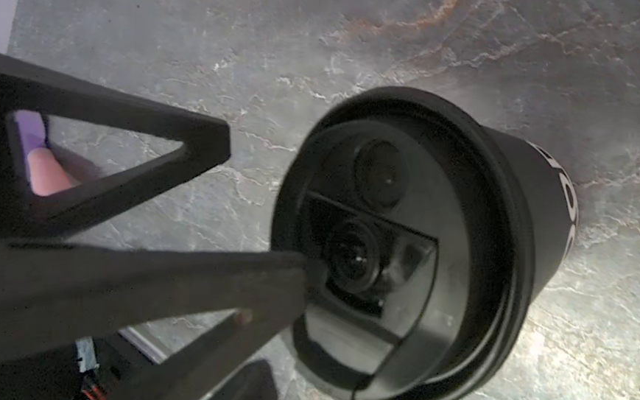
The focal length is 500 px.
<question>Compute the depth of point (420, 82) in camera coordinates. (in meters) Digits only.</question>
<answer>0.271</answer>
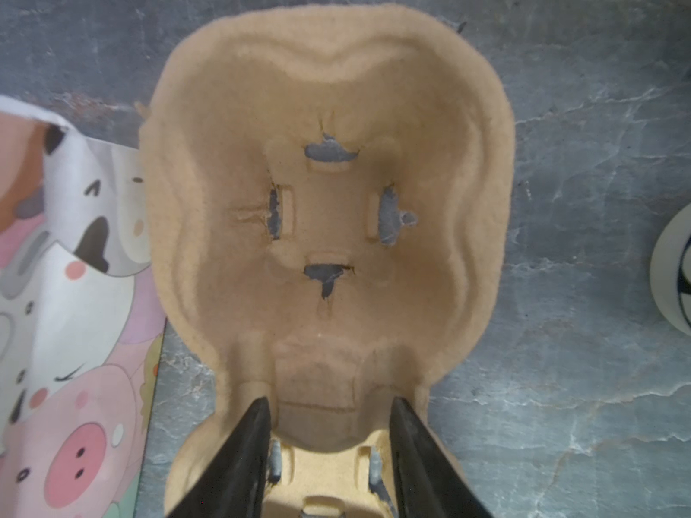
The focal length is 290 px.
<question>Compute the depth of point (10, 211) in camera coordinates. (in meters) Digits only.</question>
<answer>0.065</answer>
